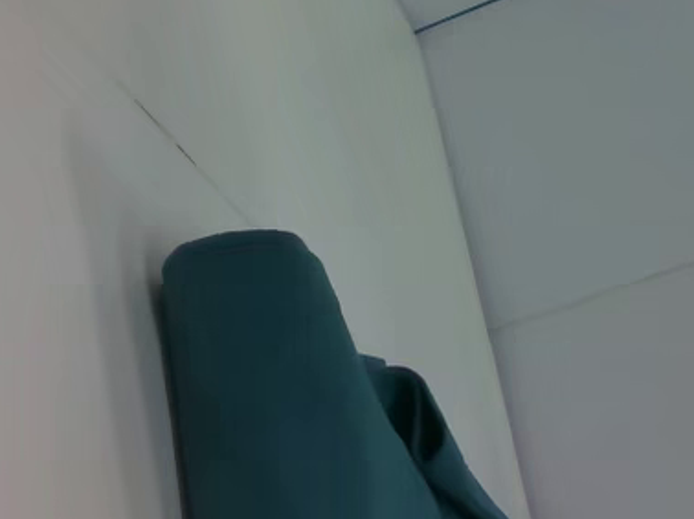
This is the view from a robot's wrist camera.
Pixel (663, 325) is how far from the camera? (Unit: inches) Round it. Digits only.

38

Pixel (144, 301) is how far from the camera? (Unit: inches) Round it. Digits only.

15

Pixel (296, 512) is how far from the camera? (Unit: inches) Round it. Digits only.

14

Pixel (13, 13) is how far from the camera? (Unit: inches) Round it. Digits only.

15

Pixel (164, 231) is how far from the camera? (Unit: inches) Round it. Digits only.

17

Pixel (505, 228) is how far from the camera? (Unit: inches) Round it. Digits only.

42

